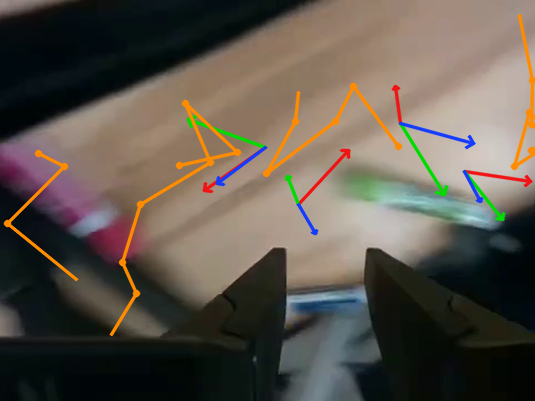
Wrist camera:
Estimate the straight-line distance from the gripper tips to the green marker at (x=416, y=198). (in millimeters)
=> 180 millimeters
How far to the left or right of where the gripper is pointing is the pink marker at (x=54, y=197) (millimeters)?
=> left: 148 millimeters
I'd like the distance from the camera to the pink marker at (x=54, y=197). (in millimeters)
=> 204 millimeters
